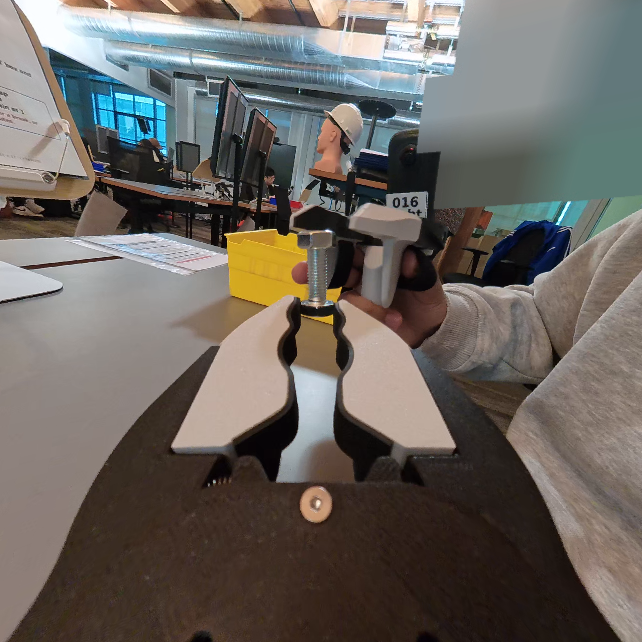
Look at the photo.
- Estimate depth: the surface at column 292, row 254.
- 15.8 in
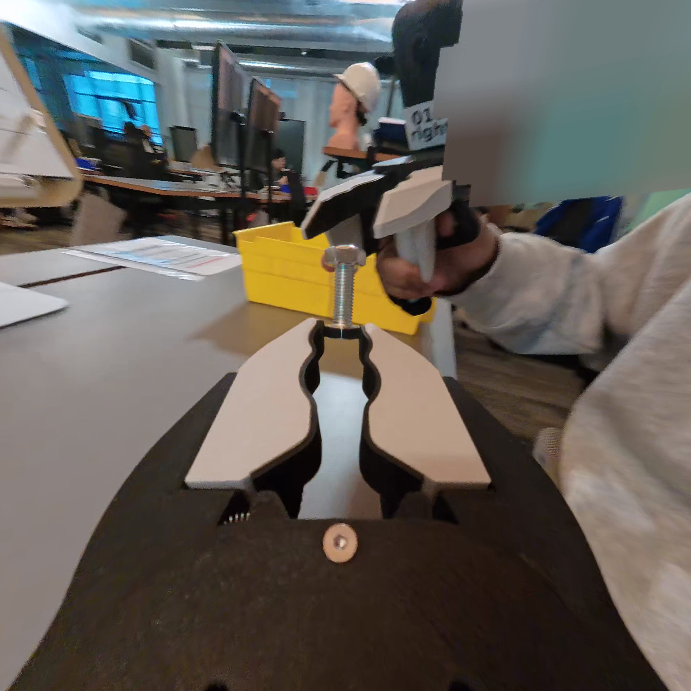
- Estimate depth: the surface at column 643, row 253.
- 10.4 in
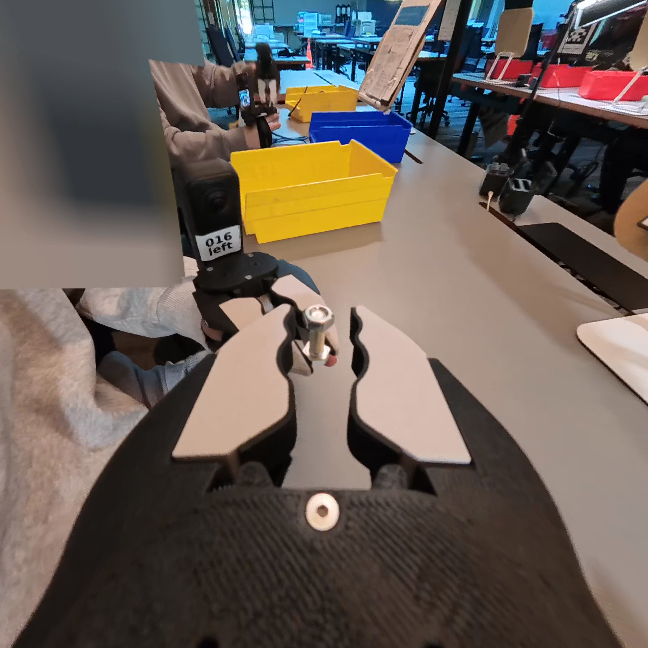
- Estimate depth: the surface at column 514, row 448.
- 2.6 in
